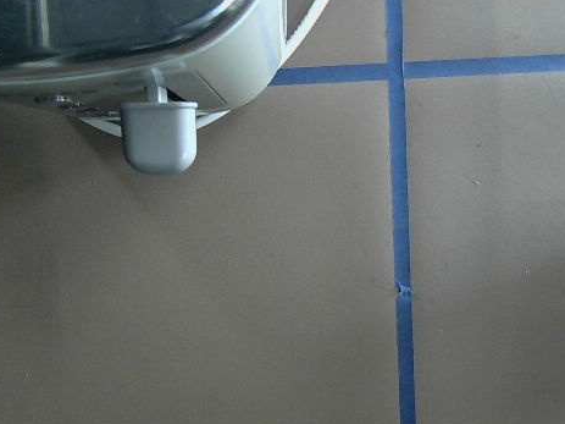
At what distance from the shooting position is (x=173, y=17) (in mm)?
162

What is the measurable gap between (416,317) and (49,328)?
228mm

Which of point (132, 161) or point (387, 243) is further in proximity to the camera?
point (387, 243)

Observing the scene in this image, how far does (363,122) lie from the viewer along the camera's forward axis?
34.3 centimetres

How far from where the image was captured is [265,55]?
253mm

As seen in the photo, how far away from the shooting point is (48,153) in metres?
0.346

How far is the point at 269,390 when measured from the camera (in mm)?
354

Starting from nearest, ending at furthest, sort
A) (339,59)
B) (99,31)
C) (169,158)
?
(99,31)
(169,158)
(339,59)

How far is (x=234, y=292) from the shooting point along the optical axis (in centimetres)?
35.1

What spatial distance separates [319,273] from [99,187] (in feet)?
0.470

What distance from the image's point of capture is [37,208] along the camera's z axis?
1.142 ft

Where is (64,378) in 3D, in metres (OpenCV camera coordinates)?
(-0.136, 0.104, 0.355)

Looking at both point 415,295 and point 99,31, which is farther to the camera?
point 415,295

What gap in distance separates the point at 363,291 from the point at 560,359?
0.133 metres

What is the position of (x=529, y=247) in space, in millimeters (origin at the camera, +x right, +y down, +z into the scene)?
(152, 22, 346)

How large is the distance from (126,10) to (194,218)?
19.6cm

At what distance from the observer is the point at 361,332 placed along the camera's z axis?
0.351m

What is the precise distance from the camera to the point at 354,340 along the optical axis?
1.154 feet

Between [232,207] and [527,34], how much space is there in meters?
0.205

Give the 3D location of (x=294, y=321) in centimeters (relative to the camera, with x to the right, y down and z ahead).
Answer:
(0.8, 6.8, 35.1)

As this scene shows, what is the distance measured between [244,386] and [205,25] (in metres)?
0.250

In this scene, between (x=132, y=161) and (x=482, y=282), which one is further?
(x=482, y=282)

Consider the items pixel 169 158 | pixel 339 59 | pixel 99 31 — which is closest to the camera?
pixel 99 31
